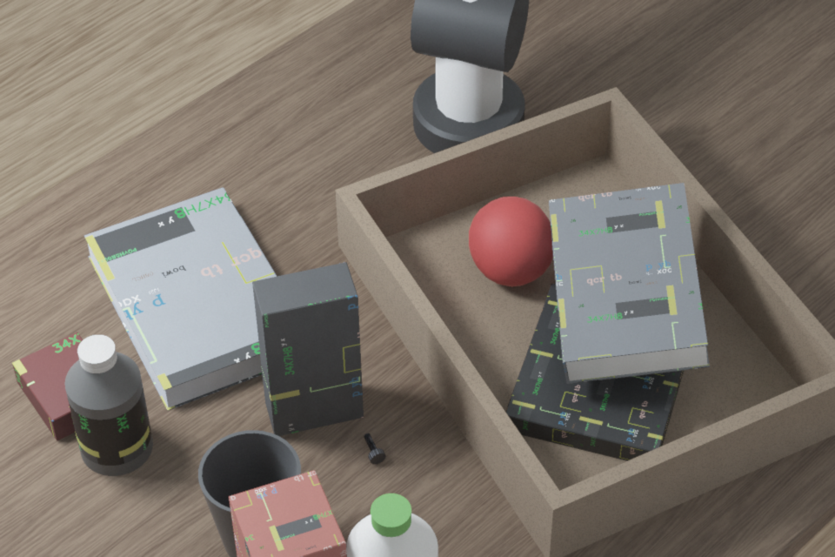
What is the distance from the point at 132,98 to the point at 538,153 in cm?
133.6

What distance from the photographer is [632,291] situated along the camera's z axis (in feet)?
5.32

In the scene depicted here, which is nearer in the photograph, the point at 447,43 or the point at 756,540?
the point at 756,540

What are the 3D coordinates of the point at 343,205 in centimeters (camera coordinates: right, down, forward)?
(-6.8, -6.6, 172.8)

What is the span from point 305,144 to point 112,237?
232mm

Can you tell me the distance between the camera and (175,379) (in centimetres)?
164.4

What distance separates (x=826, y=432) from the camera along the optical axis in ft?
5.33

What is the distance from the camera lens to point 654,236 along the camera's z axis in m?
1.65

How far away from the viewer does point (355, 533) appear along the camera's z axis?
142.6 centimetres

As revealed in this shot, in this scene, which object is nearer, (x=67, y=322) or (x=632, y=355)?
(x=632, y=355)

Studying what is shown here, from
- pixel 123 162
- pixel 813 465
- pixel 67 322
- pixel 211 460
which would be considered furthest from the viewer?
pixel 123 162

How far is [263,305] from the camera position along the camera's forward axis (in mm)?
1524

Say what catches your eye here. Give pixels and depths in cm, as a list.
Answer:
- bolt (374, 452): 160.9 cm

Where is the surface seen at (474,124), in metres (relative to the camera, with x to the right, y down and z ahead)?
(0.056, -0.151, 1.848)

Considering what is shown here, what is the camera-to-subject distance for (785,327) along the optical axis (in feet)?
5.42

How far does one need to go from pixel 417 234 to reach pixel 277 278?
278mm

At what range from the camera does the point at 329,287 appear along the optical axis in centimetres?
153.6

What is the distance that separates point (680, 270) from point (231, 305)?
0.40m
